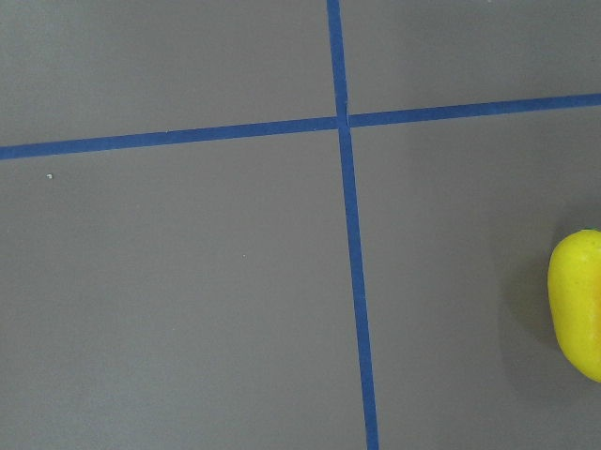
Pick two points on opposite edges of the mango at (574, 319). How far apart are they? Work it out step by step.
True span ≈ 9.8 cm
Endpoints: (574, 233), (574, 366)
Span in the image = 366 - 233 = 133 px
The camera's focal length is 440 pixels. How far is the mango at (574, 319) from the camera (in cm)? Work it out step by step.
Depth = focal length * true span / span in the image = 440 * 9.8 / 133 = 32.4 cm
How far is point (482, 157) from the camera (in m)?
0.365
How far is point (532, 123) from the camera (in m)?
0.364
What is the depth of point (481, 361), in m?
0.368
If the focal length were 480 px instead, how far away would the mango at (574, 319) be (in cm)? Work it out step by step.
Depth = focal length * true span / span in the image = 480 * 9.8 / 133 = 35.4 cm
